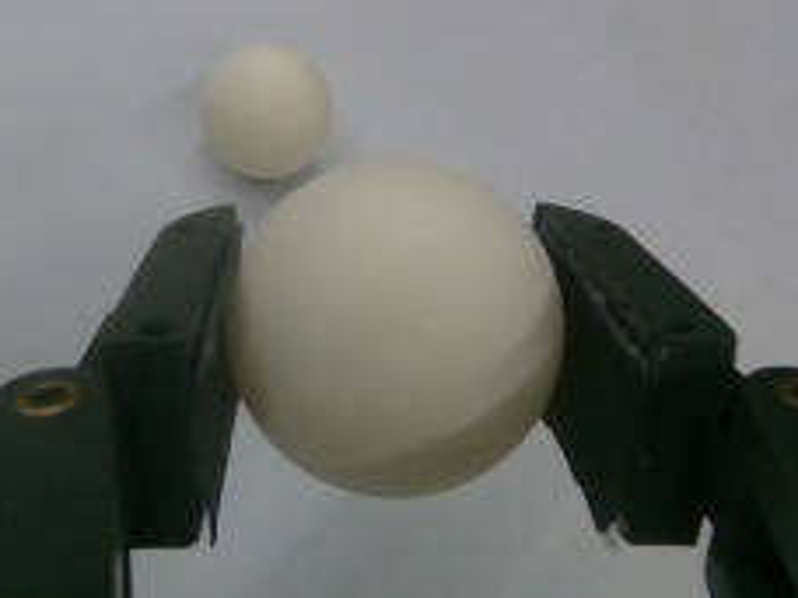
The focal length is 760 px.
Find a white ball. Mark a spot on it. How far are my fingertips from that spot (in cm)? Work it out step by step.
Where the fingertips would meet: pixel (376, 271), depth ≈ 11.4 cm
White ball: pixel (267, 92), depth ≈ 21.3 cm
Forward = object depth - fingertip depth = 21.3 - 11.4 = 9.9 cm
Right of the fingertips ≈ -2.2 cm
Down from the fingertips ≈ -4.3 cm
Total distance = sqrt(forward^2 + right^2 + down^2) = sqrt(9.9^2 + (-2.2)^2 + (-4.3)^2) = 11.0 cm
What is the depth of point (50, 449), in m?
0.06
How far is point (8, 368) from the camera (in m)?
0.19
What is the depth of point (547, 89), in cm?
28.9
